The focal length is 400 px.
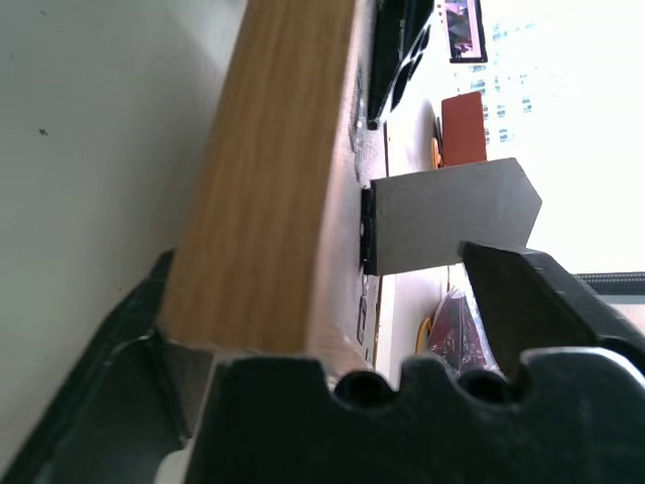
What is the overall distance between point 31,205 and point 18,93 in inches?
1.06

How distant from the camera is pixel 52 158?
9.8 centimetres

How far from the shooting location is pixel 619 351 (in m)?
0.061

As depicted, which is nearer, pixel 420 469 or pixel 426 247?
pixel 420 469

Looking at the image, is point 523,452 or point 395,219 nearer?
point 523,452

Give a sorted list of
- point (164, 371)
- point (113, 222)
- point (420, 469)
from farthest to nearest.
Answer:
point (113, 222), point (164, 371), point (420, 469)

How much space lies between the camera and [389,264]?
13.0cm

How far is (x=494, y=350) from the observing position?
0.086 m

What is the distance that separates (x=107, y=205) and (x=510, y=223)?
0.128m

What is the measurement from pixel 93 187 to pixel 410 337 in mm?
282

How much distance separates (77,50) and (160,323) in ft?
0.297

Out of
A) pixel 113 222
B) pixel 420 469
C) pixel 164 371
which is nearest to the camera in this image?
pixel 420 469

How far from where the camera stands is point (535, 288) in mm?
71

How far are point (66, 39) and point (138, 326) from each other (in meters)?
0.090

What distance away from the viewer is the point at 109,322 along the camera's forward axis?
63mm

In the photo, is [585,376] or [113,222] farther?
[113,222]

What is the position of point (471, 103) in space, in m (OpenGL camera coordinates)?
(0.203, 0.182, -0.521)

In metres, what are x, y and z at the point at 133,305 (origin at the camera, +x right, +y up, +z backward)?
(-0.030, -0.011, -0.066)

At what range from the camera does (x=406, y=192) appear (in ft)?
0.410

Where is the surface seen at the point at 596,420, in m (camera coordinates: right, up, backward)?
(0.033, -0.021, -0.047)

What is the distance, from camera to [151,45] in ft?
0.435

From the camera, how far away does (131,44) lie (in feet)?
0.411

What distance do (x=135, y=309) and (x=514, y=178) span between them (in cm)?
12.8
